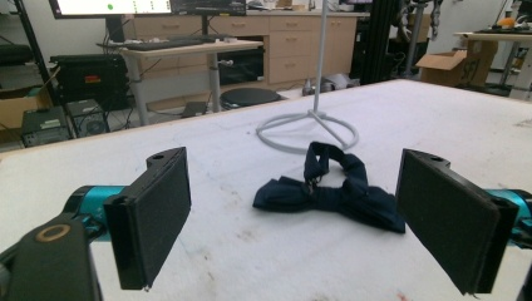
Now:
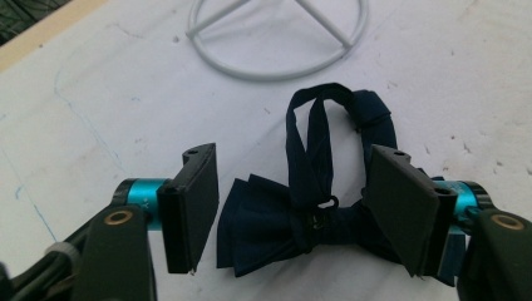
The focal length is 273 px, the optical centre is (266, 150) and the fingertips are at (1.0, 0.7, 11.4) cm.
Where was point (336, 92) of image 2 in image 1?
[335, 150]
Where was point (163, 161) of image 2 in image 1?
[229, 169]
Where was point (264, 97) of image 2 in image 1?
[294, 157]
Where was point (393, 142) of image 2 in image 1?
[365, 176]
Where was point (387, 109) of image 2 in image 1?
[363, 162]
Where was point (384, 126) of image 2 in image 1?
[360, 169]
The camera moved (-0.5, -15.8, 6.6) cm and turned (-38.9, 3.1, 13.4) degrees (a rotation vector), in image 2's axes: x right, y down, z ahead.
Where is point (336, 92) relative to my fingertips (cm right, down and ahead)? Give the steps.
In image 1: (335, 150)
Lens distortion: small
With the camera's turn undone = (335, 150) rotated by (38.9, -3.1, -13.4) degrees = (309, -89)
Parallax in y = -89 − 92 = -181 px
Pixels from centre = -89 − 150 = -239 px
Depth = (focal length × move down − pixels from centre × move ahead) ÷ parallax = (273 × (-15.8) − (-239) × 6.6) ÷ (-181) = (-4313.4 − (-1577.4)) ÷ (-181) = -2736 ÷ (-181) = 15.1 cm
Right of the camera = (x − centre x) × depth ÷ focal length = (336 − 266) × 15.1 ÷ 273 = 3.9 cm
Down from the camera = (y − centre y) × depth ÷ focal length = (92 − 150) × 15.1 ÷ 273 = -3.2 cm
Offset = (right, down, depth) − fingertips = (3.9, -3.2, 15.1) − (1.0, 0.7, 11.4) = (2.9, -3.9, 3.7) cm
Would closing now pinch that exact spot? no
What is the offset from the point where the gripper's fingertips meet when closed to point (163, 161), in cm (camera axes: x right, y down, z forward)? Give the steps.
In image 1: (229, 169)
Lens distortion: small
With the camera's turn undone = (229, 169) rotated by (38.9, -3.1, -13.4) degrees = (185, -26)
Parallax in y = -26 − 161 = -187 px
Pixels from centre = -26 − 150 = -176 px
Depth = (focal length × move down − pixels from centre × move ahead) ÷ parallax = (273 × (-15.8) − (-176) × 6.6) ÷ (-187) = (-4313.4 − (-1161.6)) ÷ (-187) = -3151.8 ÷ (-187) = 16.9 cm
Right of the camera = (x − centre x) × depth ÷ focal length = (163 − 266) × 16.9 ÷ 273 = -6.4 cm
Down from the camera = (y − centre y) × depth ÷ focal length = (161 − 150) × 16.9 ÷ 273 = 0.7 cm
Offset = (right, down, depth) − fingertips = (-6.4, 0.7, 16.9) − (1.0, 0.7, 11.4) = (-7.4, 0.0, 5.5) cm
Would closing now pinch that exact spot? no
